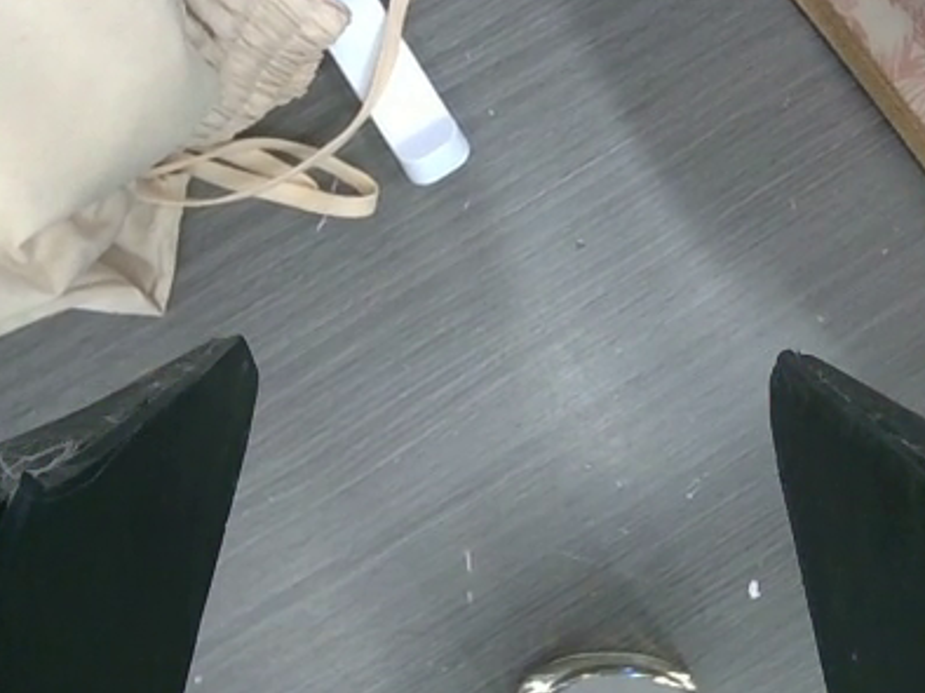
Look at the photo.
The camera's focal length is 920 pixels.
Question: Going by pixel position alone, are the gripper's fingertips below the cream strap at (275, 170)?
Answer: Yes.

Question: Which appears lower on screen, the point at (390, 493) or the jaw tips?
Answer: The point at (390, 493).

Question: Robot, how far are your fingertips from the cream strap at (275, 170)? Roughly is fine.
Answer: Around 28 centimeters.

